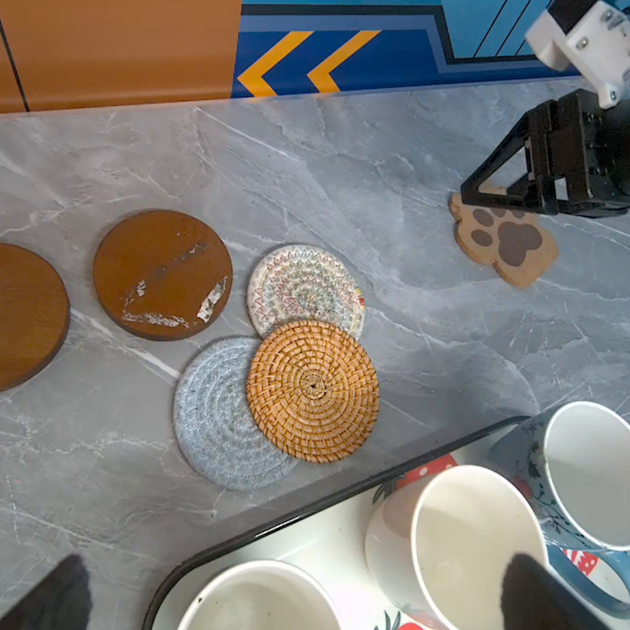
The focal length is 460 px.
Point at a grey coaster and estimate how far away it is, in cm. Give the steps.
Location: (226, 446)
Opposite edges: (205, 348), (250, 489)
Size in pixels = sqrt((250 - 205)^2 + (489 - 348)^2) = 148 px
Real size: about 10.5 cm
Distance = focal length * real size / size in pixels = 460 * 10.5 / 148 = 32.6 cm
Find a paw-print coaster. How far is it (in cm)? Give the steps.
Location: (504, 238)
Opposite edges: (450, 203), (550, 266)
Size in pixels = sqrt((550 - 450)^2 + (266 - 203)^2) = 118 px
Real size: about 12.3 cm
Distance = focal length * real size / size in pixels = 460 * 12.3 / 118 = 47.9 cm
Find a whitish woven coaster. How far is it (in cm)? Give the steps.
Location: (303, 284)
Opposite edges: (248, 289), (361, 292)
Size in pixels = sqrt((361 - 248)^2 + (292 - 289)^2) = 113 px
Real size: about 10.1 cm
Distance = focal length * real size / size in pixels = 460 * 10.1 / 113 = 41.1 cm
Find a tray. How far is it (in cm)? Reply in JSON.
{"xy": [317, 538], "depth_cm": 32.5}
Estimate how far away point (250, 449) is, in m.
0.343
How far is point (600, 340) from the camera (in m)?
0.470
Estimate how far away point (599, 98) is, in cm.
31.4
